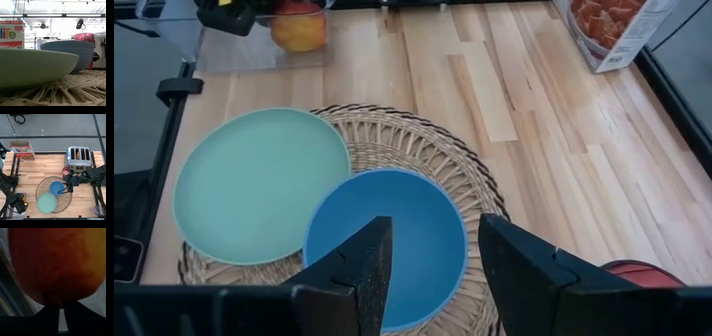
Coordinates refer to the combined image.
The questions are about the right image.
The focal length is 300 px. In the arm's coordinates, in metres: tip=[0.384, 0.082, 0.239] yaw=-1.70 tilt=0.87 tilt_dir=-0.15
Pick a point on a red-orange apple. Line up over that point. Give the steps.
Red-orange apple: at (297, 26)
Going straight down, the gripper lands at: (415, 295)
Error right in the picture ≈ -0.172 m
Error up in the picture ≈ 0.361 m
Picture right, in the arm's axes = (cos(yaw), sin(yaw)) = (cos(-1.70), sin(-1.70)) = (-0.129, -0.992)
Picture up, in the arm's axes = (-sin(yaw), cos(yaw)) = (0.992, -0.129)
Move = error right * picture right + error up * picture up = -0.172 * (-0.129, -0.992) + 0.361 * (0.992, -0.129) = (0.380, 0.124) m
Goal = tip + move = (0.384, 0.082) + (0.380, 0.124) = (0.764, 0.206) m
Distance to move = sqrt(0.380^2 + 0.124^2) = 0.400 m
Lined up to begin with (within 0.02 m)? 0.400 >= 0.02, so no
